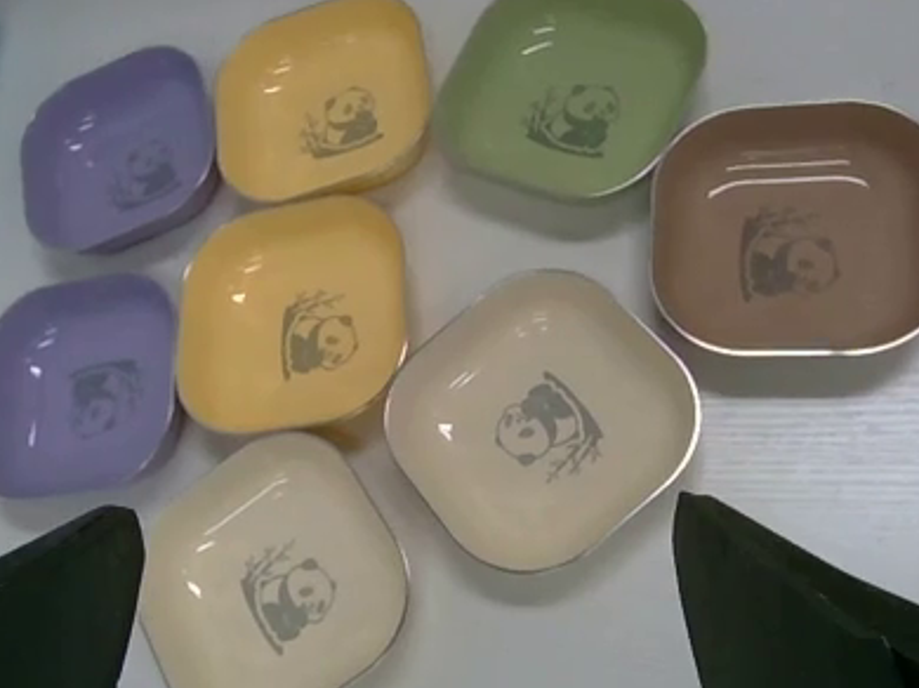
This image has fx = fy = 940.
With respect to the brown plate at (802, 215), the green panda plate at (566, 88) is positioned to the left in the frame.
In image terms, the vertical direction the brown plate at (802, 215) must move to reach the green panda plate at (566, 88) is up.
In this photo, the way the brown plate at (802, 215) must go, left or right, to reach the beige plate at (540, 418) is left.
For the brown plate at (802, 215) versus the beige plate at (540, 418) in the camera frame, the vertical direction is up.
